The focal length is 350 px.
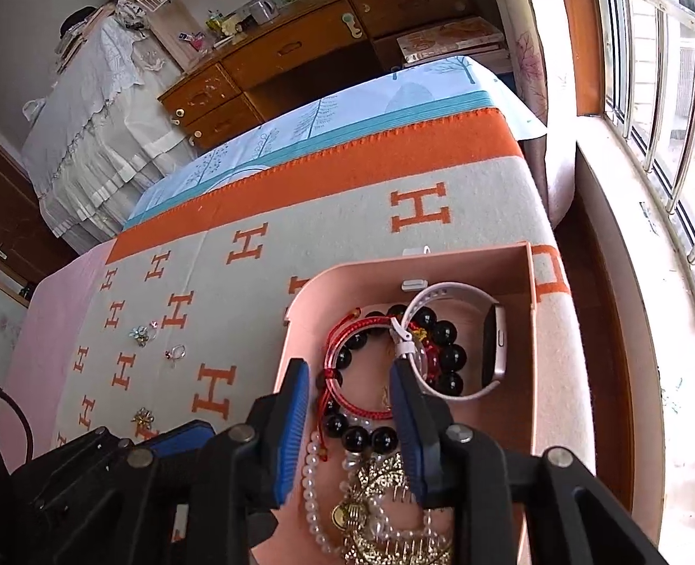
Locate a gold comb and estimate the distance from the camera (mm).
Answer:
(391, 537), 139 mm

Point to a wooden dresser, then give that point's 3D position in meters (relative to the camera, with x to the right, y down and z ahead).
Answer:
(318, 43), at (-0.091, -0.746, 0.881)

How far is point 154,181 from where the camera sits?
1.347m

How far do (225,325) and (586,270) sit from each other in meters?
0.894

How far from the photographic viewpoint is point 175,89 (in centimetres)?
103.9

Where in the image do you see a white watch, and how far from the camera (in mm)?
[492, 346], 159 mm

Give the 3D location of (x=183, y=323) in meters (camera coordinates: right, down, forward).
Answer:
(-0.166, 0.042, 0.317)

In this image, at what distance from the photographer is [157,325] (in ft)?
1.114

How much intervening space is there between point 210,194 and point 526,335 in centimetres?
42.7

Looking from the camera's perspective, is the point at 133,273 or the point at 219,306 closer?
the point at 219,306

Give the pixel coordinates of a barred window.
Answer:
[683,117]

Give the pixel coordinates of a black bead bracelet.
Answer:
(436, 341)

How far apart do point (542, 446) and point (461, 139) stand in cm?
25.1

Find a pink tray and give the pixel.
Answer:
(517, 397)

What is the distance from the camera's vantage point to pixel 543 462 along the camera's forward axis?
66mm

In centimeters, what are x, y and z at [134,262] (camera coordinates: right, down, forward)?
(-33.2, -3.0, 45.8)

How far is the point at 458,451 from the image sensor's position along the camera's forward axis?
7.4 cm

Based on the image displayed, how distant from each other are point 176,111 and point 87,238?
1.328m

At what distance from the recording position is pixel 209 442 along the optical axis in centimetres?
7.5

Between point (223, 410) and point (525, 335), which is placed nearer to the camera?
point (525, 335)

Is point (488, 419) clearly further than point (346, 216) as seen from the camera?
No

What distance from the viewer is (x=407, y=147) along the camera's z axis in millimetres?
301

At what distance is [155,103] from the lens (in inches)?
45.44
